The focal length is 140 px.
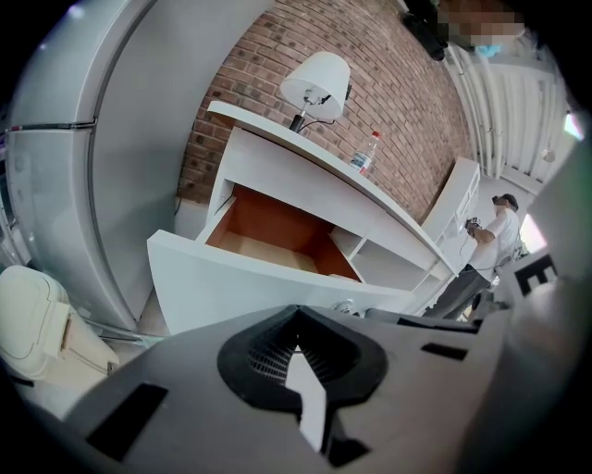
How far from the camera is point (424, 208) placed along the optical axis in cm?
127.7

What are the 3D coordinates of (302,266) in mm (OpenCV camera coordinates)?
(18, 84, 378)

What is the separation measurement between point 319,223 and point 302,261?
0.393 ft

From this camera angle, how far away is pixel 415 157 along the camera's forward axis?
0.889 m

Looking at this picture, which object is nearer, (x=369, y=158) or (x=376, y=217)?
(x=376, y=217)

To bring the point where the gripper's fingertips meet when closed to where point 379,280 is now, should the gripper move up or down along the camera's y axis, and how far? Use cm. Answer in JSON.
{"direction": "down", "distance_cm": 20.6}

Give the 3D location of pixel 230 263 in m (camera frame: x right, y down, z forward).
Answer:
(-0.046, 0.019, 0.091)

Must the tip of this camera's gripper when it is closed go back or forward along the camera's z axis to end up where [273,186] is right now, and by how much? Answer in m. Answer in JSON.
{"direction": "forward", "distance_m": 0.106}

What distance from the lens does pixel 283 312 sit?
9.5 centimetres

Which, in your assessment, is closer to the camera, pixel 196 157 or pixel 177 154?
pixel 177 154

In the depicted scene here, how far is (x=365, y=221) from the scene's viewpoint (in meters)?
0.282

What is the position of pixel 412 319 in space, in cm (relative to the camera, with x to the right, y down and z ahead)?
(8.9, 6.5, 8.0)

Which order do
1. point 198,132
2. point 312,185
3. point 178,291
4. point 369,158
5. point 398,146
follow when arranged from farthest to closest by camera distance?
1. point 398,146
2. point 198,132
3. point 369,158
4. point 312,185
5. point 178,291

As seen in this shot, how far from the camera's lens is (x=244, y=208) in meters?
0.330

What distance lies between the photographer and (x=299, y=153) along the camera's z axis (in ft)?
0.601

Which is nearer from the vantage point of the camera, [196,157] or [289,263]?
[289,263]

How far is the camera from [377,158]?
82.6 cm

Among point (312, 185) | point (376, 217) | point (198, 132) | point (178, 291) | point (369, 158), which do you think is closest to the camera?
point (178, 291)

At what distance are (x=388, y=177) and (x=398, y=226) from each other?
0.880 metres

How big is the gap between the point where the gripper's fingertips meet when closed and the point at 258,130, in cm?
18.7

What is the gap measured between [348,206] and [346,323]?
22.4 cm

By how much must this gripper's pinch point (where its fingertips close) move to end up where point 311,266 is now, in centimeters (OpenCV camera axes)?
(3.5, 3.6, 28.9)

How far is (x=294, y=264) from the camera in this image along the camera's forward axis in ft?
1.211

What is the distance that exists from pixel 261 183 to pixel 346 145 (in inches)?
30.80

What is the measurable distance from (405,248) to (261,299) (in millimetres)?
463

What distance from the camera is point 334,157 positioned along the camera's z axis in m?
0.152

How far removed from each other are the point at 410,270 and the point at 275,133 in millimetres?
799
